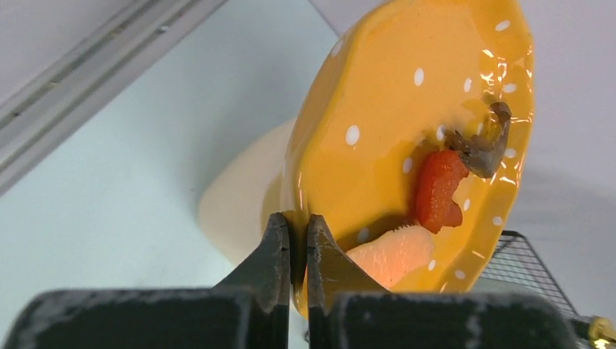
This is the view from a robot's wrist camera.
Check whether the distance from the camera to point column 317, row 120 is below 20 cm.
yes
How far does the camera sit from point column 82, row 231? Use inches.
17 in
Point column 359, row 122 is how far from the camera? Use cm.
16 cm
